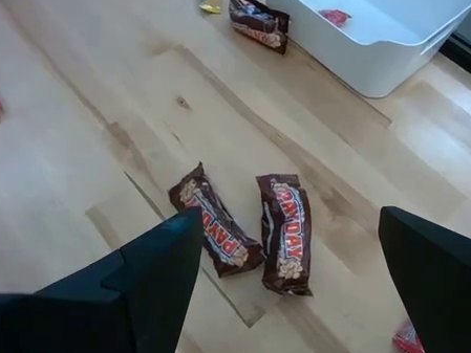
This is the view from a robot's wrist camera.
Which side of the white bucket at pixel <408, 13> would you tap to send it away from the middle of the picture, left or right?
left
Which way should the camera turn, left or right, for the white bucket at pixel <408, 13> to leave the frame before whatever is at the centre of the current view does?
left
